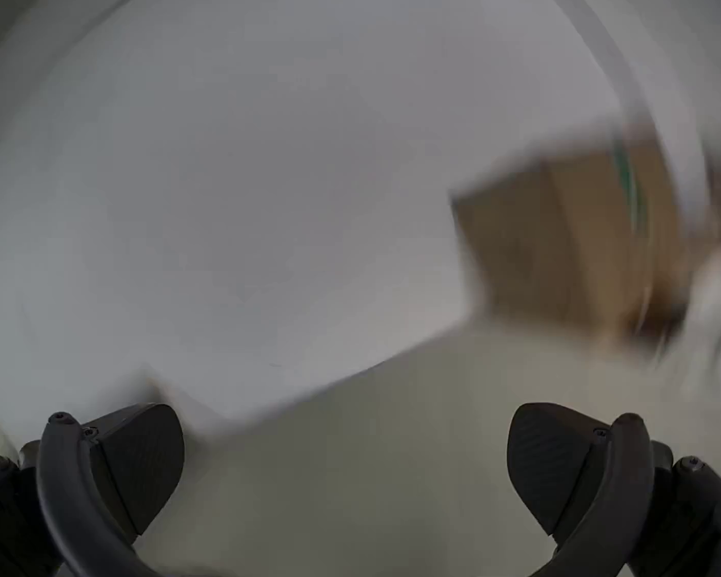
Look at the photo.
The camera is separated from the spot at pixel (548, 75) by 61 centimetres.
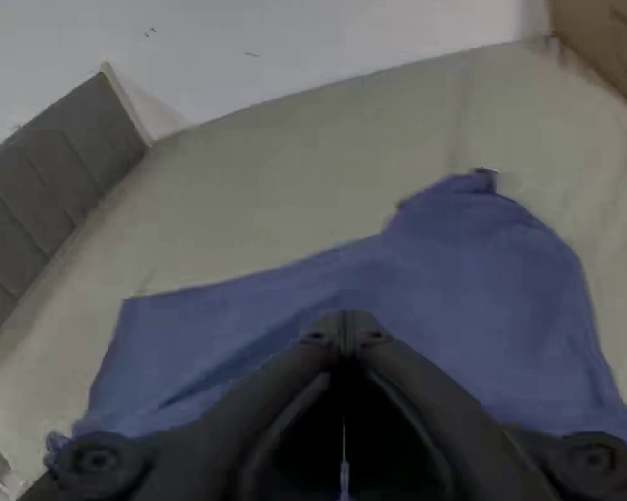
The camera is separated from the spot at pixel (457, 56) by 83 centimetres.
